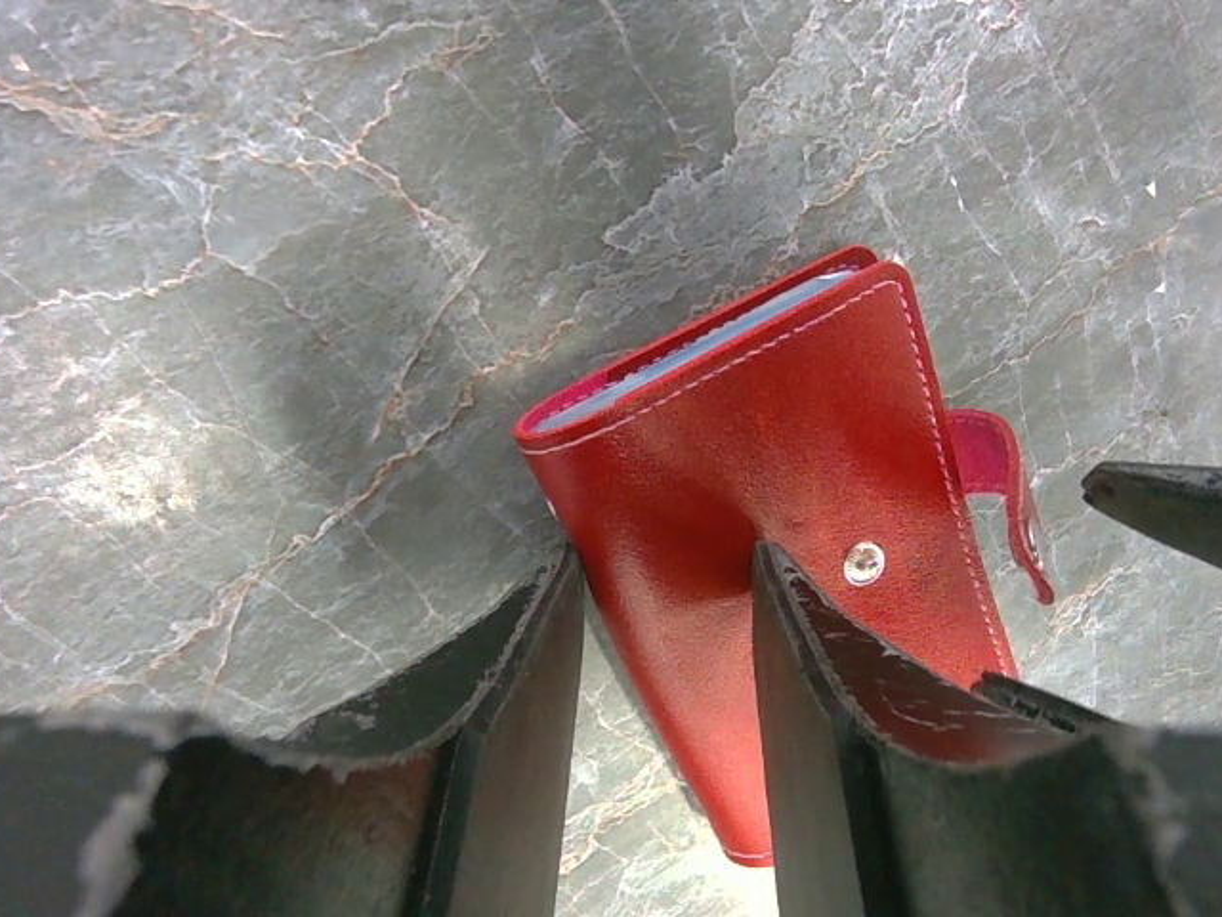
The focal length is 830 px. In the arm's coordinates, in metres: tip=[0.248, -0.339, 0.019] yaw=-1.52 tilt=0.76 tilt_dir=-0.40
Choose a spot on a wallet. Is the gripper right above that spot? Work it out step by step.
Wallet: pixel (766, 430)
Where the gripper would land: (664, 564)
Gap right in the image ≈ 0.014 m
Gap up in the image ≈ 0.024 m
Image right, in the arm's axes = (cos(yaw), sin(yaw)) = (cos(-1.52), sin(-1.52)) = (0.051, -0.999)
Image up, in the arm's axes = (-sin(yaw), cos(yaw)) = (0.999, 0.051)
Move = gap right × image right + gap up × image up = 0.014 × (0.051, -0.999) + 0.024 × (0.999, 0.051) = (0.025, -0.013) m
Target = tip + move = (0.248, -0.339) + (0.025, -0.013) = (0.273, -0.352) m
Distance to move = √(0.025² + (-0.013)²) = 0.028 m
Lined up (within 0.02 m)? 0.028 ≥ 0.02, so no
